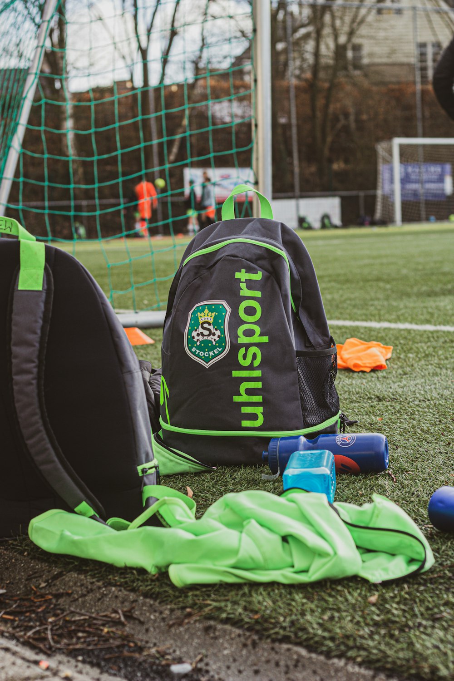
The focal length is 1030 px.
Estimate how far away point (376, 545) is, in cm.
140.0
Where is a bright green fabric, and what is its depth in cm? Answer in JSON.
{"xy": [252, 540], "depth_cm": 138.2}
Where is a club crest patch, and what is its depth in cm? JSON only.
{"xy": [208, 332], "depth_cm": 174.6}
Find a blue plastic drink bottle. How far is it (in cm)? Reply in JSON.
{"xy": [340, 447], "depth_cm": 168.8}
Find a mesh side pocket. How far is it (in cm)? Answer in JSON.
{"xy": [317, 385], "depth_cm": 178.0}
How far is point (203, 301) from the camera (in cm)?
176.5
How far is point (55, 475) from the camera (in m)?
1.478
